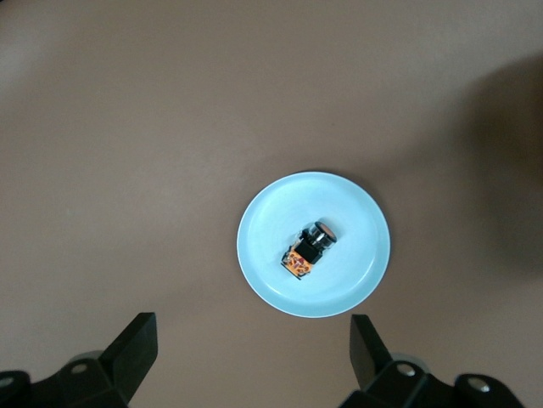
**To center the light blue plate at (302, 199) on the gripper's axis, what sideways and vertical motion is required (m)? Answer in JSON. Positive means left and down.**
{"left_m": -0.04, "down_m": -0.05}

**How far should I advance the hand so its fingertips are level with the light blue plate (m)? Answer in JSON.**
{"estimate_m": 0.24}

